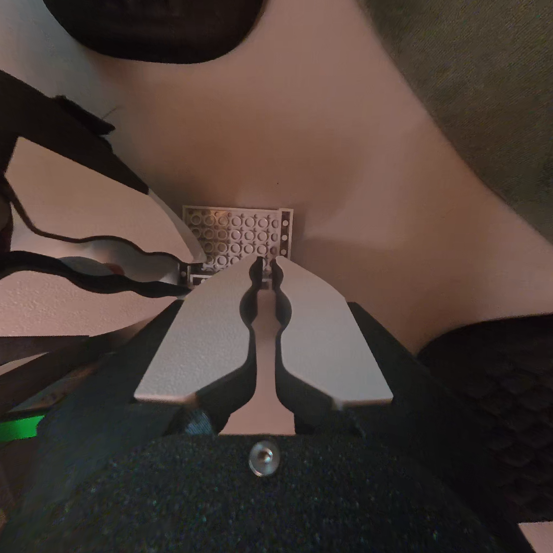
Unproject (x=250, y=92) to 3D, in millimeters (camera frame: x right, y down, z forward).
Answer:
(-16, -107, 153)

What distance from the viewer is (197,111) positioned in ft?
0.506

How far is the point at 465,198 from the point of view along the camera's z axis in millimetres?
160

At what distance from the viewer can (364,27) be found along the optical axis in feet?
0.486

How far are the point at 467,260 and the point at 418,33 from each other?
12.3 centimetres

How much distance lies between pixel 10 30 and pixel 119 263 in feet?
0.479

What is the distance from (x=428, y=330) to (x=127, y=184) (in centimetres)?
18.4

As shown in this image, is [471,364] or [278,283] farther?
[471,364]

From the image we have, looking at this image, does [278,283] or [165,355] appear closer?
[165,355]

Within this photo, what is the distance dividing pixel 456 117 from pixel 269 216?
0.110m

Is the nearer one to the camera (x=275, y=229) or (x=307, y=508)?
(x=307, y=508)

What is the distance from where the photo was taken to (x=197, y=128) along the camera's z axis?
6.13 inches

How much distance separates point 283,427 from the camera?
18.0 cm

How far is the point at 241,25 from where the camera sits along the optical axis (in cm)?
14.2

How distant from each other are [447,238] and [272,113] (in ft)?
0.424

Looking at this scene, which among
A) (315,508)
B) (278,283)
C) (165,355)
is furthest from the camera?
(278,283)

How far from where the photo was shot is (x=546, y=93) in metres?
0.114

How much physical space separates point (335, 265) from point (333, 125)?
0.271 feet

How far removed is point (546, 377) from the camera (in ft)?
0.500

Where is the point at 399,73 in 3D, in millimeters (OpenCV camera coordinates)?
(70, -115, 152)

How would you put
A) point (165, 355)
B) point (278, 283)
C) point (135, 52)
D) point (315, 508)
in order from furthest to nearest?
point (135, 52)
point (278, 283)
point (165, 355)
point (315, 508)

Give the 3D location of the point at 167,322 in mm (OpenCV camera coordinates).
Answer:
(-35, 15, 83)

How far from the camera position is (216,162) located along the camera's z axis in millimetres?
158
